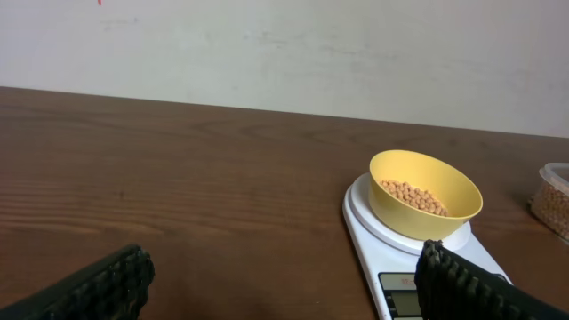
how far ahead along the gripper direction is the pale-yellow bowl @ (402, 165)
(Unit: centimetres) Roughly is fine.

25 centimetres

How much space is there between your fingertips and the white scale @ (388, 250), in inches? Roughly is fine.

9 inches

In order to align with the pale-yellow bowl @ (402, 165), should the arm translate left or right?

right

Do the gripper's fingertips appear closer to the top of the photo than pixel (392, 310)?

yes

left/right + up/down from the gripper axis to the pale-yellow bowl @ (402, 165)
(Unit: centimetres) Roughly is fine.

right 15 centimetres; down 9 centimetres

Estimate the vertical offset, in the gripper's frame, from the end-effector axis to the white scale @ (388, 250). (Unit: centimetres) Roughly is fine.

down 14 centimetres

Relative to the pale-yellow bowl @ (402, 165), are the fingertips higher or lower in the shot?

lower

